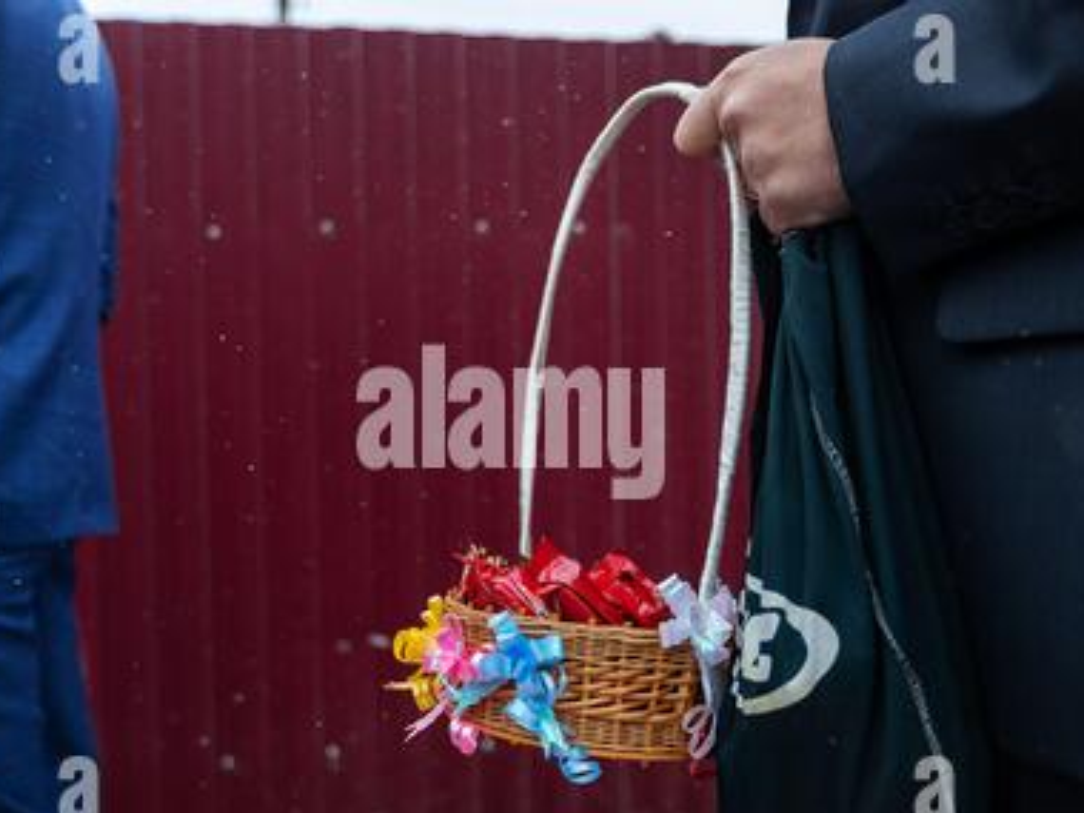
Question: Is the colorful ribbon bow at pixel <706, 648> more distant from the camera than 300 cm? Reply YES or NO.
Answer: NO

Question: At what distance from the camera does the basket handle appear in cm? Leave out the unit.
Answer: 129

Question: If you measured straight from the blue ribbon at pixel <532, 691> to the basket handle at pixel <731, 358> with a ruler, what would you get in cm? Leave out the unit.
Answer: 24

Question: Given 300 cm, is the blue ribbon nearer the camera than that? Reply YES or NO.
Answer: YES

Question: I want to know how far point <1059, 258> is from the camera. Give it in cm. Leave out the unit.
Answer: 114

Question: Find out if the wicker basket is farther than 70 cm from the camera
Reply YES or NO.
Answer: YES

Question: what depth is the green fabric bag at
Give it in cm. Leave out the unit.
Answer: 116

